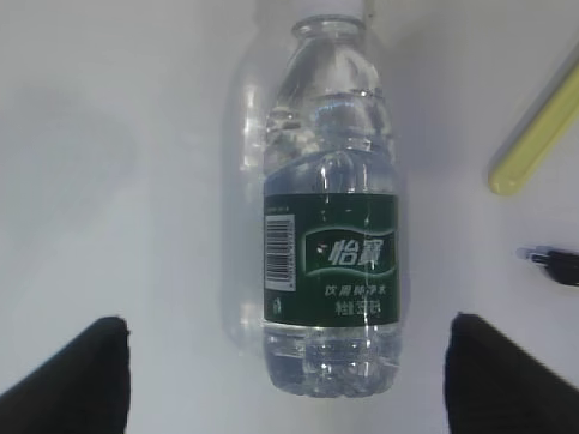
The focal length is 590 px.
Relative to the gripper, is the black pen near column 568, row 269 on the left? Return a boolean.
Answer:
False
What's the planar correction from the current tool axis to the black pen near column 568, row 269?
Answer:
0.143 m right and 0.065 m down
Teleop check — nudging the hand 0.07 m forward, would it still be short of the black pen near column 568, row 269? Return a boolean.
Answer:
True
